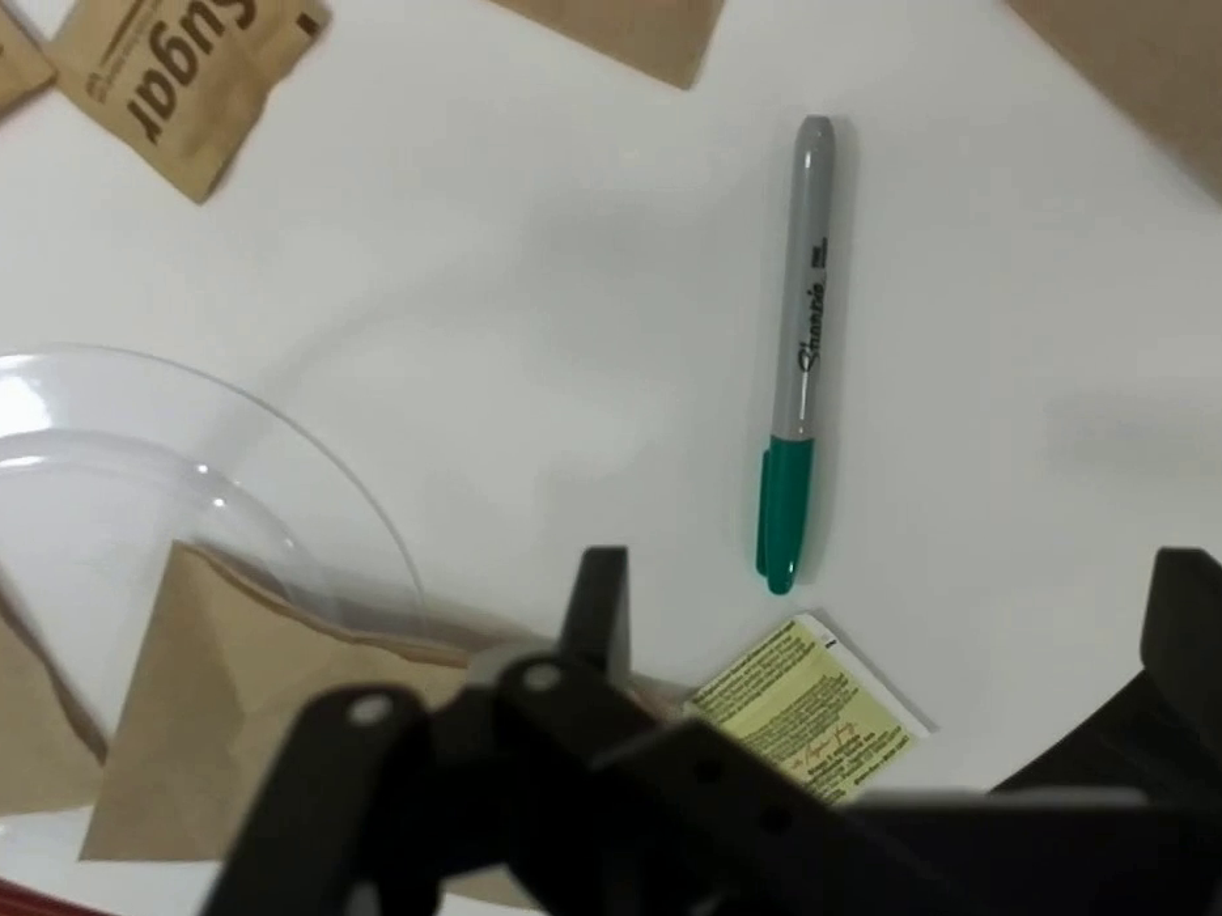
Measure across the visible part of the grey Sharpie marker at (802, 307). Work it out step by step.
Actual span ≈ 13.5 cm
Edge pixels: (774, 592), (821, 116)
Span in the image = √((821 − 774)² + (592 − 116)²) = 478 px
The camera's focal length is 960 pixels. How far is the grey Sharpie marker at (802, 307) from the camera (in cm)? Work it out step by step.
Depth = focal length × actual span / span in the image = 960 × 13.5 / 478 = 27.1 cm
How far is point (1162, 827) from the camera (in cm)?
9.3
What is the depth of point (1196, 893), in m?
0.084
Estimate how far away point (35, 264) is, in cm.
25.9
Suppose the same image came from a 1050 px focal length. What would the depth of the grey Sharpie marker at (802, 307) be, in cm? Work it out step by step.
Depth = focal length × actual span / span in the image = 1050 × 13.5 / 478 = 29.7 cm
